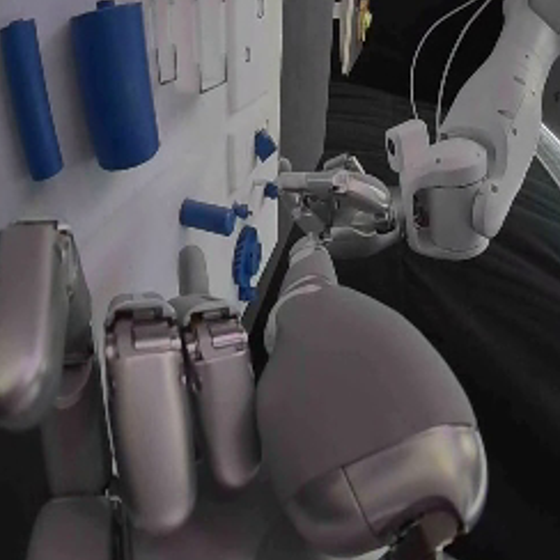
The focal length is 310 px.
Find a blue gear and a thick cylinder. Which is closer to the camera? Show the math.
Blue gear: at (246, 253), depth ≈ 35.4 cm
Thick cylinder: at (109, 44), depth ≈ 10.1 cm
Compare the depths: 10.1 < 35.4
Closer: thick cylinder
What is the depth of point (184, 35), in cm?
16.3
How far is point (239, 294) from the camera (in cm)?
37.7
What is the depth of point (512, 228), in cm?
130.6
